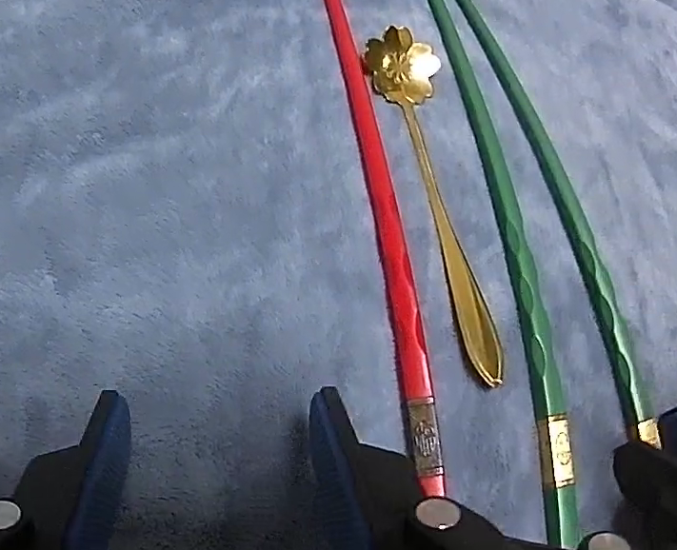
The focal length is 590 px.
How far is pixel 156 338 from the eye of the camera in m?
0.14

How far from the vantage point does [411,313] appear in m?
0.16

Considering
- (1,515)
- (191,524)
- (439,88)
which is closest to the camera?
(1,515)

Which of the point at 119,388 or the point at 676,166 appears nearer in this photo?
the point at 119,388

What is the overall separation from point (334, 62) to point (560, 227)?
0.304 ft

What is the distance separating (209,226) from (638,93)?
0.628 ft

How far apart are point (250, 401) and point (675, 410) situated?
0.430ft

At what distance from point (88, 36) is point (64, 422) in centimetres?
12.9

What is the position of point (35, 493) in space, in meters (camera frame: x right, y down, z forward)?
(-0.046, 0.035, 0.079)

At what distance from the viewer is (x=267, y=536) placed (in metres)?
0.13

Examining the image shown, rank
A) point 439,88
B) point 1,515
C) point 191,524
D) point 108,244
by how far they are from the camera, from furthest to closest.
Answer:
1. point 439,88
2. point 108,244
3. point 191,524
4. point 1,515

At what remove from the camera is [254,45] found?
0.19 meters

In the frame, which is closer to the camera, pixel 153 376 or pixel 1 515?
pixel 1 515

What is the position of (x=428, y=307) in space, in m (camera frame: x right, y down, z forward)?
(0.025, 0.009, 0.161)

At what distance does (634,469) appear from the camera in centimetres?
14.7

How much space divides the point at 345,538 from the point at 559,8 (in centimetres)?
23.9

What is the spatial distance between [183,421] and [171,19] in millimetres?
136

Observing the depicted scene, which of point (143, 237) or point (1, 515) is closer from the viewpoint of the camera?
point (1, 515)

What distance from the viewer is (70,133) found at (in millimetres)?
159

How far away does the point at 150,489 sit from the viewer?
0.419ft

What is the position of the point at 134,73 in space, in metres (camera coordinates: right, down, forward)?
(-0.064, -0.065, 0.172)

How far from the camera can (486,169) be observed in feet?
0.60

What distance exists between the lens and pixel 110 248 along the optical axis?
14.8 cm
